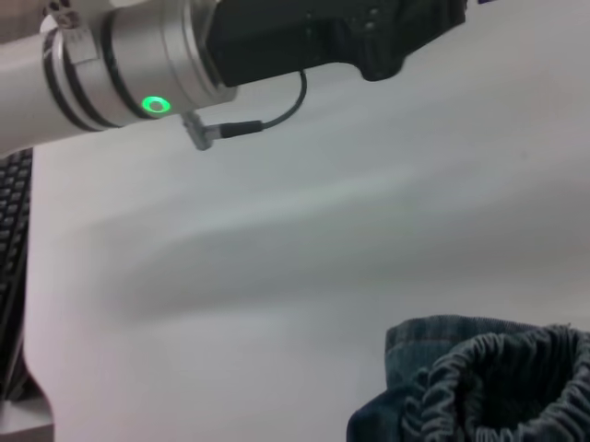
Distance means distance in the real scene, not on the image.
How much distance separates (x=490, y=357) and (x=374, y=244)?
126 millimetres

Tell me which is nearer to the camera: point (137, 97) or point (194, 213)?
point (137, 97)

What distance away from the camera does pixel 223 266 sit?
0.378 metres

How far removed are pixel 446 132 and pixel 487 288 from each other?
0.394 feet

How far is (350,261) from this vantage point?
0.355 meters

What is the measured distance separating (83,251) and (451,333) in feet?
0.900

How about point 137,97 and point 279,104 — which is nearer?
point 137,97

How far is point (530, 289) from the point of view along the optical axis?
12.46 inches

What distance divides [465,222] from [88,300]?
0.261 m

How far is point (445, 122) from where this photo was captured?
392 millimetres

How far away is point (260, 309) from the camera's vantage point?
35.4 centimetres

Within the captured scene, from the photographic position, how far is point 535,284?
317 millimetres

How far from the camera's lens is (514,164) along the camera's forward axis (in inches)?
14.18

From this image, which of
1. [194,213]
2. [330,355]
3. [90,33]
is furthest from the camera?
[194,213]

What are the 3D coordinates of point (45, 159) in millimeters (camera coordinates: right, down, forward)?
(-217, -53, 479)

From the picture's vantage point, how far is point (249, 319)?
1.157 feet

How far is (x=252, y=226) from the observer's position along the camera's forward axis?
388 millimetres

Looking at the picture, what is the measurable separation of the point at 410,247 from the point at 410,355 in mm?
83

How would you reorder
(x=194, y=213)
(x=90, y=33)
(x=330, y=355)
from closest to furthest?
(x=90, y=33), (x=330, y=355), (x=194, y=213)

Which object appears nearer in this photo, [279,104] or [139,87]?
[139,87]

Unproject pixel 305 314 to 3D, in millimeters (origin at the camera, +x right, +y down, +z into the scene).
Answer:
(3, 57, 344)

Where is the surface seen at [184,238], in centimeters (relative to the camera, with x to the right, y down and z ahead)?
(-8.3, 1.1, 40.0)

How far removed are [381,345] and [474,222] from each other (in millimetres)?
97
